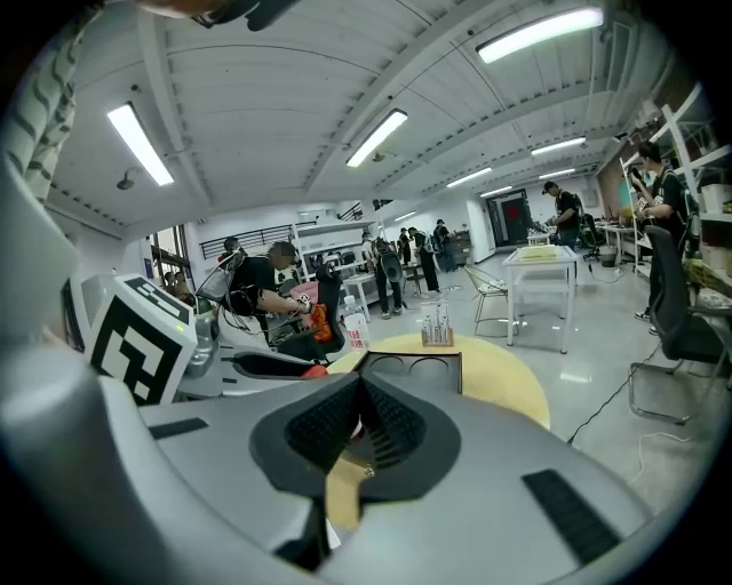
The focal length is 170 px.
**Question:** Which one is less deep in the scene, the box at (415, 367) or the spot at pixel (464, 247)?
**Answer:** box at (415, 367)

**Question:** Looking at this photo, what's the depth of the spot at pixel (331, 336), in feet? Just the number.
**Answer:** 4.7

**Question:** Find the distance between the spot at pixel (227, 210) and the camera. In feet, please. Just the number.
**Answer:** 8.2

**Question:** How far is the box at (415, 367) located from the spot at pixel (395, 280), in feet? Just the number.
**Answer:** 7.3

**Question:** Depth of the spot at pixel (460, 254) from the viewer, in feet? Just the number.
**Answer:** 15.6

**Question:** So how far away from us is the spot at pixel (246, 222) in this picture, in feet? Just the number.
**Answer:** 16.6

